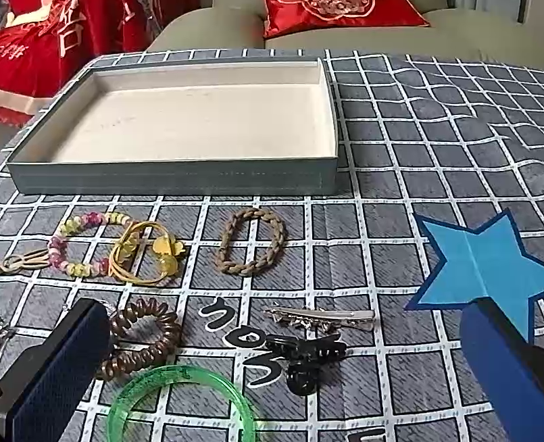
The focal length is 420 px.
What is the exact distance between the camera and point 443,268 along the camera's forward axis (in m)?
0.263

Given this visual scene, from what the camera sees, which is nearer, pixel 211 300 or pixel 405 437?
pixel 405 437

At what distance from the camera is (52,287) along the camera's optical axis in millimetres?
260

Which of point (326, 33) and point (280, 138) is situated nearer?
point (280, 138)

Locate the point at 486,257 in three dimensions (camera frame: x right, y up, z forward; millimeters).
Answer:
(151, -28, 266)

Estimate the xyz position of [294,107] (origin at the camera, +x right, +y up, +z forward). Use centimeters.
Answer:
(2.4, 12.0, 42.9)

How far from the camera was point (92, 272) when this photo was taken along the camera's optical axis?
10.55 inches

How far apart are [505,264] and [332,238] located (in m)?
0.127

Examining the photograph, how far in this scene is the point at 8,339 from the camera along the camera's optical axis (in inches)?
8.90

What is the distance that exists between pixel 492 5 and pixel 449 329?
1.234 m

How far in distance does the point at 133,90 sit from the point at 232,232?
0.286 m

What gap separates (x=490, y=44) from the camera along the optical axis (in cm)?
81.0

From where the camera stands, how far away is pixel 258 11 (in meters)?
1.127

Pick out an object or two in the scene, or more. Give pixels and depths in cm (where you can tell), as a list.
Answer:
- braided brown bracelet (251, 240)
- pastel bead bracelet (85, 241)
- yellow cord charm (149, 254)
- brown coil tie (142, 338)
- shallow grey tray (173, 179): 31.6 cm
- grey checked cloth (463, 142): 37.4 cm

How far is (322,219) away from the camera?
30.2 cm

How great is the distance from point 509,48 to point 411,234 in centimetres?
77.8

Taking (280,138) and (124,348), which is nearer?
(124,348)

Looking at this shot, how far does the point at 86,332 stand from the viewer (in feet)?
0.308
